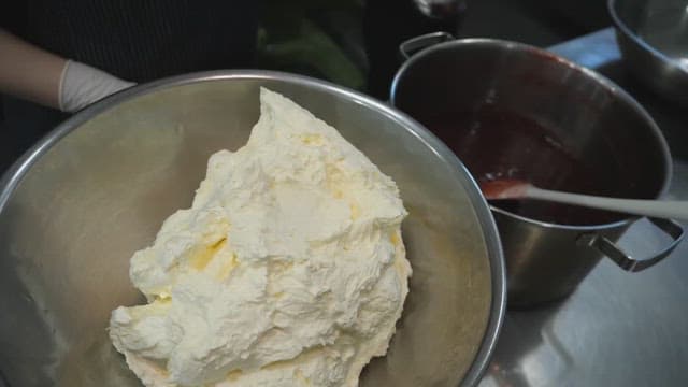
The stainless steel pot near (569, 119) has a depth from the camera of 104.6 cm.
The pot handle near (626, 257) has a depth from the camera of 84.0 cm.
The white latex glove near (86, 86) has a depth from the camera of 98.6 cm.
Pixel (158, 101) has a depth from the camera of 84.3 cm.
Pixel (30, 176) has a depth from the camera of 77.8 cm.
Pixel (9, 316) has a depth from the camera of 74.0 cm.
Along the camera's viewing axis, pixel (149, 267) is 79.5 cm out.
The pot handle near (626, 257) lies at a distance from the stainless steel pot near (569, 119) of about 25.4 cm.
